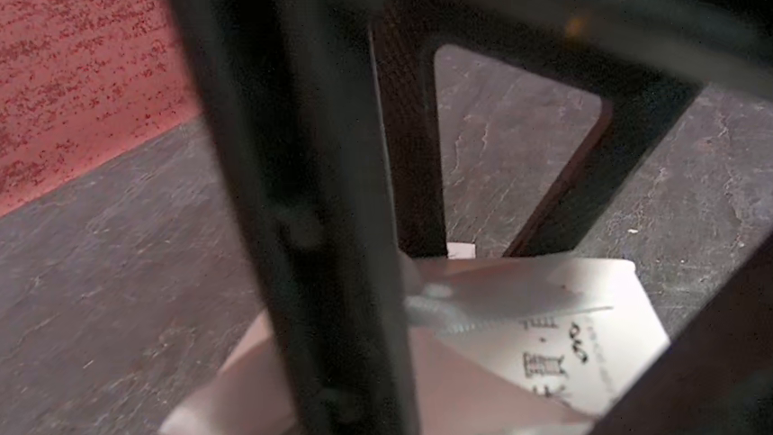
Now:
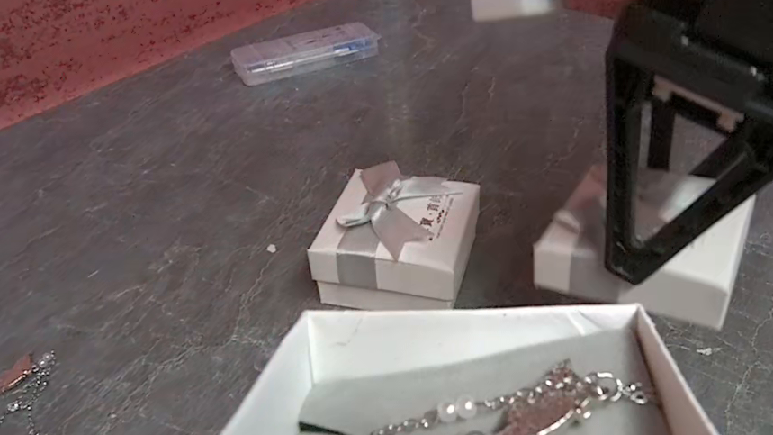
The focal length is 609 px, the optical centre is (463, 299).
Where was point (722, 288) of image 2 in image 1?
moved
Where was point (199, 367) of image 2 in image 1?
out of view
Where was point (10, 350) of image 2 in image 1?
out of view
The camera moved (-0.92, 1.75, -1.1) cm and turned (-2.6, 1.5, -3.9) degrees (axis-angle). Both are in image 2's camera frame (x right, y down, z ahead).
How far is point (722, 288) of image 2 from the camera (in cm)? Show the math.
Same point in image 1: it moved, so can't triangulate
Estimated depth ≈ 23.8 cm
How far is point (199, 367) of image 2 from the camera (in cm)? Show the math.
Same point in image 1: out of view, so can't triangulate
Estimated depth ≈ 29.7 cm
